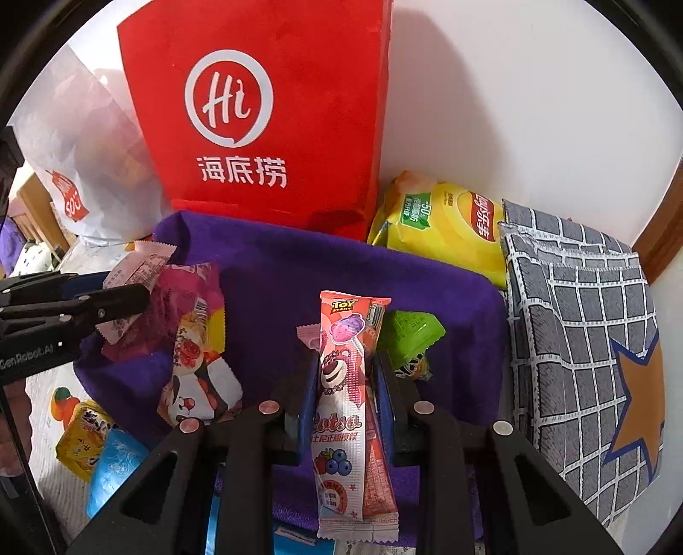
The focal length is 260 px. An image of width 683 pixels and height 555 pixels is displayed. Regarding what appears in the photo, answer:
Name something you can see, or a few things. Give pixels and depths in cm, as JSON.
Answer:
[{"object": "bear-print stick", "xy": [346, 419], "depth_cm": 8.8}]

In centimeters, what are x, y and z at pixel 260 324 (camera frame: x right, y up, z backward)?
(-7.0, -2.8, -20.6)

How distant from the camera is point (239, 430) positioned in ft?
0.207

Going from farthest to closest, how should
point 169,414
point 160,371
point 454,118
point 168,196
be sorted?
1. point 168,196
2. point 454,118
3. point 160,371
4. point 169,414

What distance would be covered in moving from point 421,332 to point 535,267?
136 millimetres

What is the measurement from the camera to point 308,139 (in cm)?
15.8

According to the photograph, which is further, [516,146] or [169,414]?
[516,146]

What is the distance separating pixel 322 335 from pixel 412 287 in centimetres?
11.9

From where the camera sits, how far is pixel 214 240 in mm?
244

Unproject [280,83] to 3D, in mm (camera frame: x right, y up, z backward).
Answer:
(-42, 132, -126)

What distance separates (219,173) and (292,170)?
0.075m

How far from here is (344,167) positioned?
0.562 feet

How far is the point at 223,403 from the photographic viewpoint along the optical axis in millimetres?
126

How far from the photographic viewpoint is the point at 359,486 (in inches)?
2.87

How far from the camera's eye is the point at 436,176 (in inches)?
10.79

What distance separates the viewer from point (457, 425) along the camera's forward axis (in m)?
0.065

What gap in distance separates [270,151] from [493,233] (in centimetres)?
21.5

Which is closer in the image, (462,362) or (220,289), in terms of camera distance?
(462,362)
